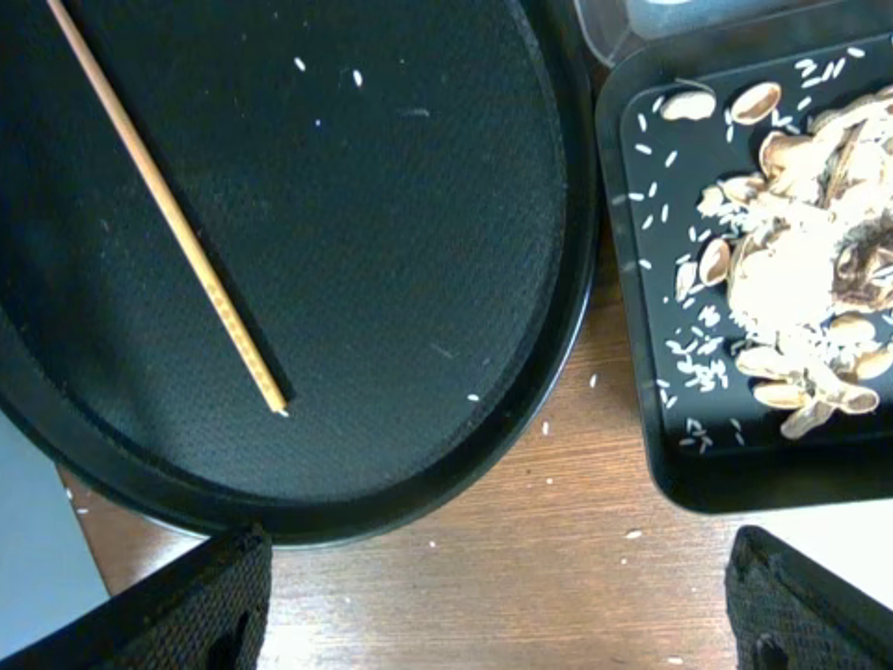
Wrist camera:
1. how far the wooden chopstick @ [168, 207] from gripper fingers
~11.2 in
